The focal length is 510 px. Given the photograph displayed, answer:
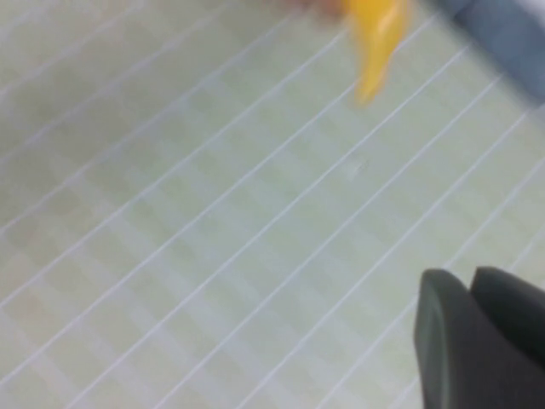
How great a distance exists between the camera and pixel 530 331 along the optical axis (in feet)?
0.310

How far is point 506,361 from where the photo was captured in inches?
2.90

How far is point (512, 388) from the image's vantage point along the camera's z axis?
0.212ft

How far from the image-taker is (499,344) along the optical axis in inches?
3.13

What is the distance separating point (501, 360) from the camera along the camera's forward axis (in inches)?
2.93

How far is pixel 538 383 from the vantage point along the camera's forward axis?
0.219ft

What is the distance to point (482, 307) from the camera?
9.6cm

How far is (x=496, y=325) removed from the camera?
0.289ft

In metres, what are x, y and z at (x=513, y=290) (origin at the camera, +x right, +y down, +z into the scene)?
(0.048, 0.015, 0.102)

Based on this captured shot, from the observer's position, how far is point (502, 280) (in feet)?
0.355
